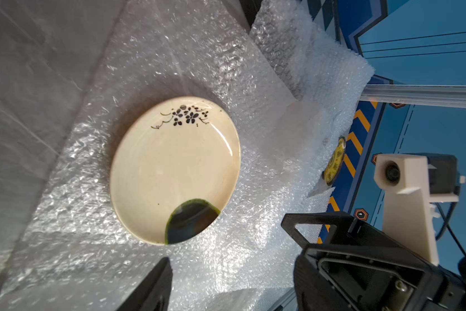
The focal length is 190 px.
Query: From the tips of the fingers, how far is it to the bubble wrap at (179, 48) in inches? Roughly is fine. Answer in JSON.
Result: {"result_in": 7}
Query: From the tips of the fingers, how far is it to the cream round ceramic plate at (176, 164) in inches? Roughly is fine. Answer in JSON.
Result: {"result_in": 5}
